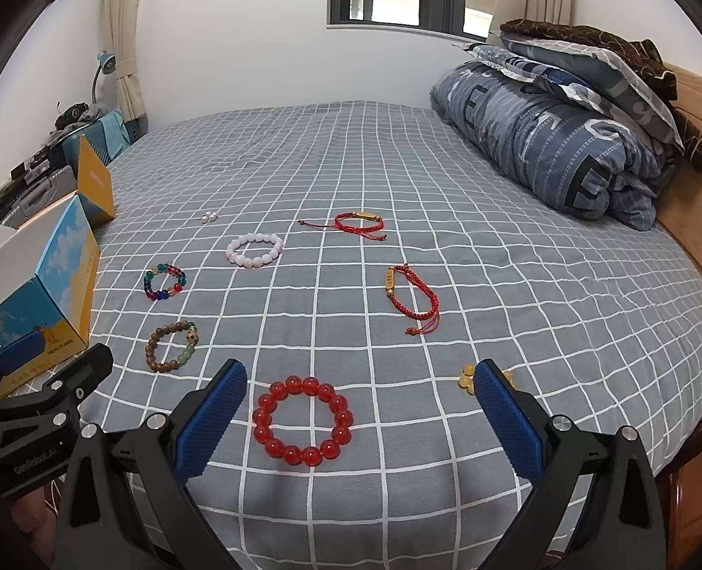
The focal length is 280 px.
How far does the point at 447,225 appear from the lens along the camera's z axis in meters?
0.390

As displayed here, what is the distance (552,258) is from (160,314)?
1.664ft

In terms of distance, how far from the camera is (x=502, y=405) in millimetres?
81

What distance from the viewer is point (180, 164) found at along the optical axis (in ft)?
2.297

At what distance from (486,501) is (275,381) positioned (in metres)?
0.184

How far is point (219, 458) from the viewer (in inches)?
6.14

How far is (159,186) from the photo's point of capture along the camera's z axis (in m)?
0.574

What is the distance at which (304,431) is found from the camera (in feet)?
0.597

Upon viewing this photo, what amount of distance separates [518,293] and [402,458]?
225 millimetres

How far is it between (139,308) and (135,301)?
1.9 centimetres

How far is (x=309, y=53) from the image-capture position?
0.871 metres

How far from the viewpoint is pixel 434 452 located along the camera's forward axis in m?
0.164

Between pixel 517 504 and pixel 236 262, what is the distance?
1.186ft

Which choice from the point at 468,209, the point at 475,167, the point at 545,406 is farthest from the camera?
the point at 475,167

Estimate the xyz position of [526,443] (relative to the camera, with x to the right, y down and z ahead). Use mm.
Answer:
(50, 46, 60)

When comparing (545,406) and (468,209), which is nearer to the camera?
(545,406)

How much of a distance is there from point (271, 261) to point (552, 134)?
0.576 meters

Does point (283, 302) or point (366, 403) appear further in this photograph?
point (283, 302)

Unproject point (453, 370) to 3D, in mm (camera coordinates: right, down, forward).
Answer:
(86, 73, 220)

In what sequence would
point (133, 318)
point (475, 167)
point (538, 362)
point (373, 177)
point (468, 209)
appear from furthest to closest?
1. point (475, 167)
2. point (373, 177)
3. point (468, 209)
4. point (133, 318)
5. point (538, 362)

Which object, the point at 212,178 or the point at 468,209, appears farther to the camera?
the point at 212,178

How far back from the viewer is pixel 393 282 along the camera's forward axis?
29.5 centimetres

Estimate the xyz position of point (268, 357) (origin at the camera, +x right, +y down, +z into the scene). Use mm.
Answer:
(-71, 62, 228)
